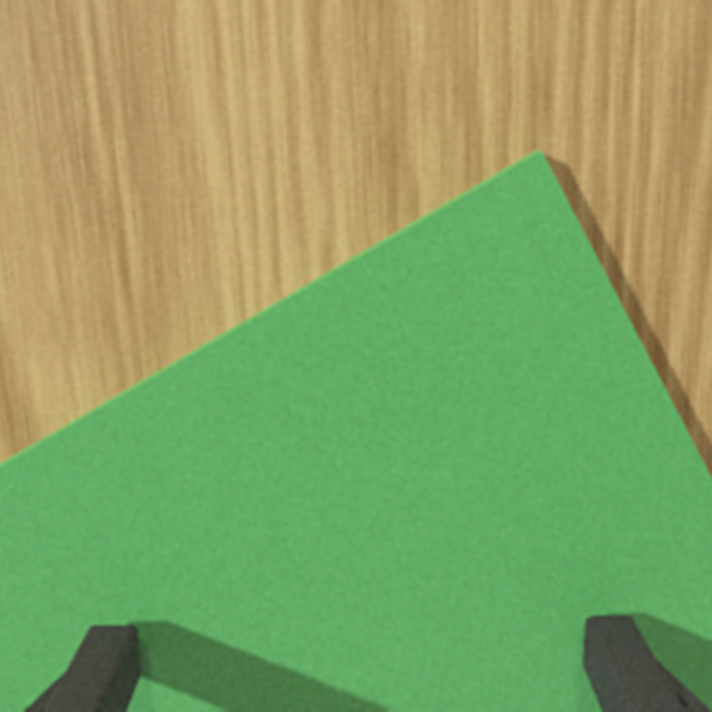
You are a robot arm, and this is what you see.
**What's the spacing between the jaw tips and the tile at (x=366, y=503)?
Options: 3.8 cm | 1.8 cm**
1.8 cm

